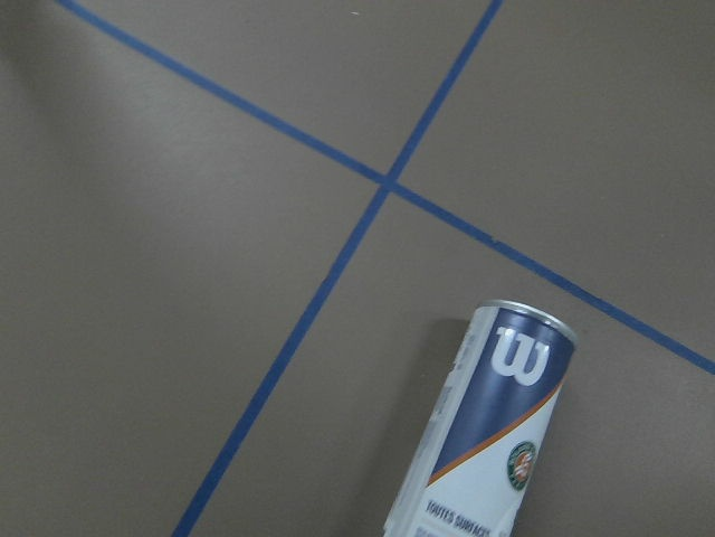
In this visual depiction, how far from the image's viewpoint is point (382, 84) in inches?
18.97

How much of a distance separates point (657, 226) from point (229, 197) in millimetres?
385

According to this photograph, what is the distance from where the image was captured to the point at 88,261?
0.401m

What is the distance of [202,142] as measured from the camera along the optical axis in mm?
441

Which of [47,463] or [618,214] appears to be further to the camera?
[618,214]

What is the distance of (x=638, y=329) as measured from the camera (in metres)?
0.444

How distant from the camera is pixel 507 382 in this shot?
33.5cm

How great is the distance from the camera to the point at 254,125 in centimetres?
45.2

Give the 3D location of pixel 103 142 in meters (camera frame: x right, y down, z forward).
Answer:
(-0.211, -0.106, 0.430)

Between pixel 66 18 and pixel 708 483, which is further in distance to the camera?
pixel 66 18

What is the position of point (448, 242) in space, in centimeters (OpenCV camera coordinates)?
(7.8, -2.4, 44.4)

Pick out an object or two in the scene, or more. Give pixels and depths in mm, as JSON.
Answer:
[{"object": "holder", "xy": [492, 437], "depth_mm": 327}]

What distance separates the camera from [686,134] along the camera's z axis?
20.13 inches

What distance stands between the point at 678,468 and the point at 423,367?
8.70 inches

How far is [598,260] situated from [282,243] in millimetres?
277

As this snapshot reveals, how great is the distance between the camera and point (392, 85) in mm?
483

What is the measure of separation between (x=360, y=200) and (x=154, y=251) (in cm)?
17.2

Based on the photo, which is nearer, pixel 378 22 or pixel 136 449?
pixel 136 449
